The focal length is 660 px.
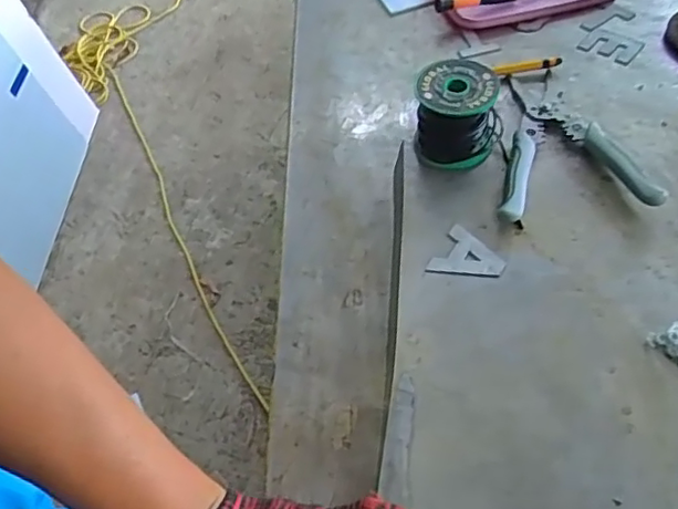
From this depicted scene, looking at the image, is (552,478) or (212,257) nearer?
(552,478)

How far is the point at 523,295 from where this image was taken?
0.504 meters

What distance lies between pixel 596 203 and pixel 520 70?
177 mm

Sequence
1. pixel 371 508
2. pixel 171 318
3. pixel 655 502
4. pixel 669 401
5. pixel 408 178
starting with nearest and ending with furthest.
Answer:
pixel 371 508 < pixel 655 502 < pixel 669 401 < pixel 408 178 < pixel 171 318

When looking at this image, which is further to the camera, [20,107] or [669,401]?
[20,107]

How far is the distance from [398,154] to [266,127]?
1.233 metres

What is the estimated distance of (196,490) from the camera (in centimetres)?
37.4

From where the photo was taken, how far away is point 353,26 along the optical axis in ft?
2.435

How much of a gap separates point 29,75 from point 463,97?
136.2 centimetres

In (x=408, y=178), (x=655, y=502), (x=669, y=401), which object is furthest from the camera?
(x=408, y=178)

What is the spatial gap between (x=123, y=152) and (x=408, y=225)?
1.388 meters

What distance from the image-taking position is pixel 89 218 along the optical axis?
1.643m

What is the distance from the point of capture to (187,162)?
5.694ft

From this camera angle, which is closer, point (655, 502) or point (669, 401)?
point (655, 502)

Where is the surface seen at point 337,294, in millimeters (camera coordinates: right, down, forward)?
(-1, 32, 519)

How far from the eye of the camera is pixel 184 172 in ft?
5.652

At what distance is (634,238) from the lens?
52.8 centimetres

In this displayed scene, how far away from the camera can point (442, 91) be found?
21.96 inches

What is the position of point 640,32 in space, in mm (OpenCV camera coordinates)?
(316, -232, 691)

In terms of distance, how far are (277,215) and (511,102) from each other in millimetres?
1028

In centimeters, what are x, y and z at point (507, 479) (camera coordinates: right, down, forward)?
(10.6, 14.2, 41.7)

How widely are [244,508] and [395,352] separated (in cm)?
15.6

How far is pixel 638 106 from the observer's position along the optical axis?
2.036 feet
